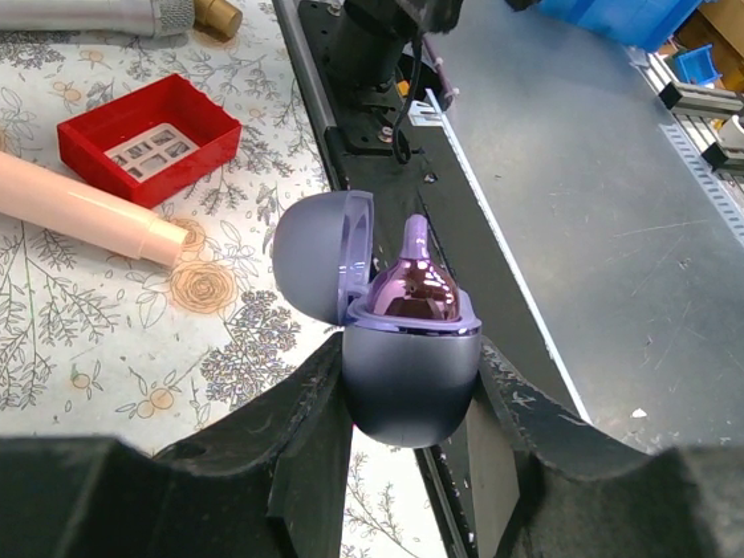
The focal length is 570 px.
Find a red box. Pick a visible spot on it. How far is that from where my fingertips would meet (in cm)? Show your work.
Where the fingertips would meet: pixel (409, 348), depth ≈ 14.9 cm
Red box: pixel (163, 114), depth ≈ 41.9 cm
Ahead = object depth − fingertip depth = 41.9 − 14.9 = 27.0 cm
Right of the fingertips ≈ -18.5 cm
Down from the fingertips ≈ -13.8 cm
Straight-line distance = √(ahead² + right² + down²) = √(27.0² + (-18.5)² + (-13.8)²) = 35.5 cm
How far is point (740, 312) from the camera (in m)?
0.58
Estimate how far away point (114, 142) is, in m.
0.39
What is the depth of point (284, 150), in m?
0.46
